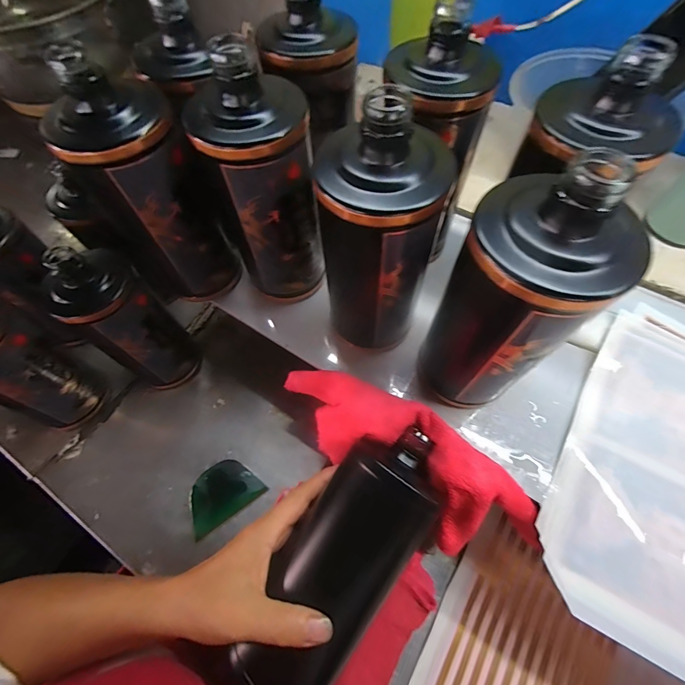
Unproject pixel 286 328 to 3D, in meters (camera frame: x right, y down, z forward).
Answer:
(-0.063, -0.015, 0.375)

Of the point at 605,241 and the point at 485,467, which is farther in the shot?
the point at 485,467

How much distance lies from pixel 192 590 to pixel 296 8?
0.42 meters

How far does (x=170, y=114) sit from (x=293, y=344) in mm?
235

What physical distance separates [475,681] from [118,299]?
46.8cm

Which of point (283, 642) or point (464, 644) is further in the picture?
point (464, 644)

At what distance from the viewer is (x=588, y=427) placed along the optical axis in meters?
0.28

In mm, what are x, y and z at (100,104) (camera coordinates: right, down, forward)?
(-151, -148, 209)

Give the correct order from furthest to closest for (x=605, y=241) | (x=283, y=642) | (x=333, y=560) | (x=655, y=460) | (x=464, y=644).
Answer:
(x=464, y=644) → (x=655, y=460) → (x=333, y=560) → (x=283, y=642) → (x=605, y=241)

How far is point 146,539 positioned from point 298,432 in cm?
18.9

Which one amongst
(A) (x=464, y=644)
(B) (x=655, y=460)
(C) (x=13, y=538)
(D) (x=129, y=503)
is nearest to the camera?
(B) (x=655, y=460)

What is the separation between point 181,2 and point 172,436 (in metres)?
0.40

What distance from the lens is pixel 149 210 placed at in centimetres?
24.5

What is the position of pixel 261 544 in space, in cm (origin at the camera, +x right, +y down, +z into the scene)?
(-5.8, 14.5, 24.0)

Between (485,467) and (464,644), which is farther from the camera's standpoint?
(464,644)

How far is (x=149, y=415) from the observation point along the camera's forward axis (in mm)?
410

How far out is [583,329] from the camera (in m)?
0.31

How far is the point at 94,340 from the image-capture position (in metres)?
0.47

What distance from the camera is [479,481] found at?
0.24 m

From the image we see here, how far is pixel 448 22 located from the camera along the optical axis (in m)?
0.21

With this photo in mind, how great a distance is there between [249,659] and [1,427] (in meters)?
0.41

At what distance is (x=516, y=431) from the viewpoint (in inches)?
11.10

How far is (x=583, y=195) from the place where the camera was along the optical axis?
138 mm
